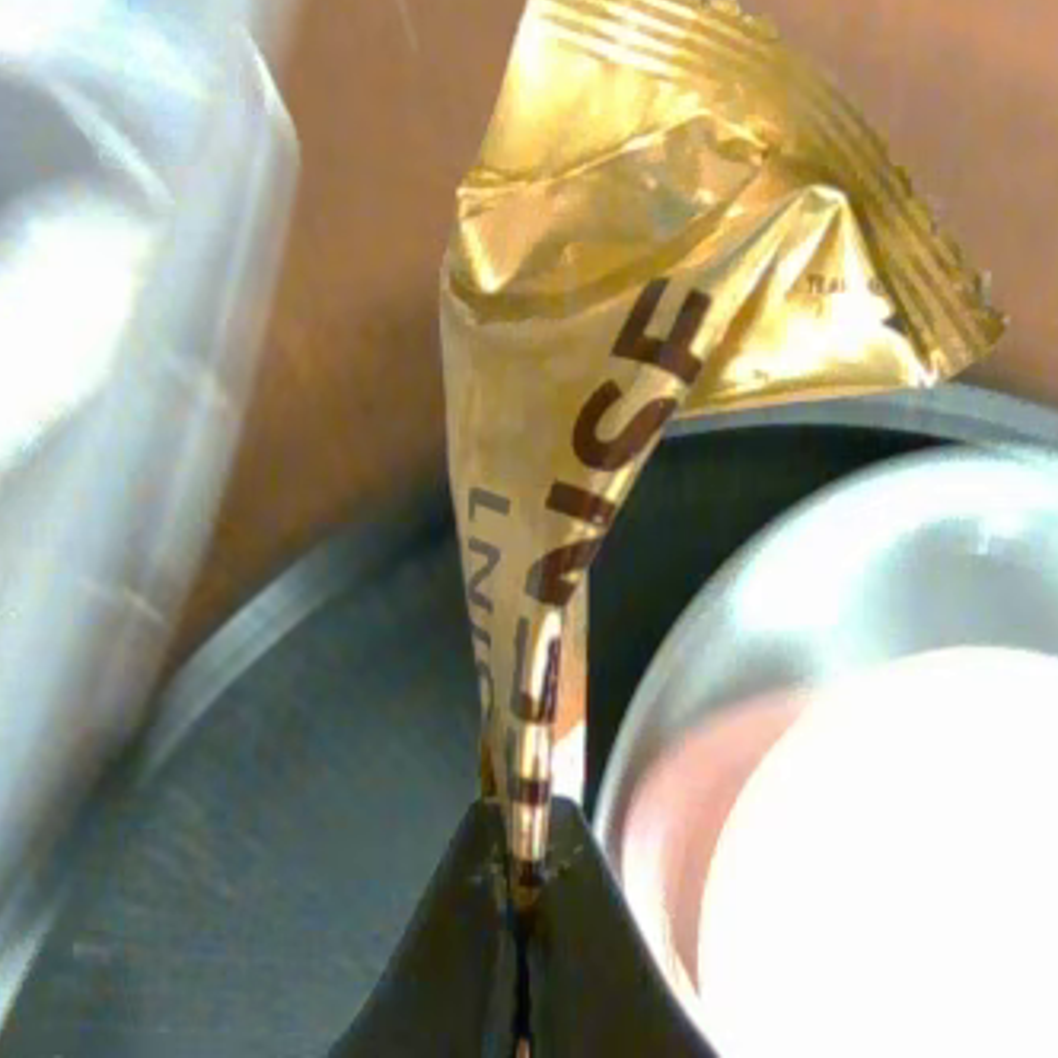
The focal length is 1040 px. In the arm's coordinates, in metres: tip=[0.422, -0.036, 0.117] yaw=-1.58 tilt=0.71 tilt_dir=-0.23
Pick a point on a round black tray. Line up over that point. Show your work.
Round black tray: at (195, 932)
Where the gripper would land: (418, 786)
Error right in the picture ≈ -0.041 m
Error up in the picture ≈ -0.027 m
Picture right, in the arm's axes = (cos(yaw), sin(yaw)) = (cos(-1.58), sin(-1.58)) = (-0.009, -1.000)
Picture up, in the arm's axes = (-sin(yaw), cos(yaw)) = (1.000, -0.009)
Move = error right * picture right + error up * picture up = -0.041 * (-0.009, -1.000) + (-0.027) * (1.000, -0.009) = (-0.027, 0.041) m
New position = tip + move = (0.422, -0.036) + (-0.027, 0.041) = (0.395, 0.005) m
Distance to move = sqrt((-0.027)^2 + 0.041^2) = 0.049 m
Lined up before the move (within 0.02 m)? 0.049 >= 0.02, so no
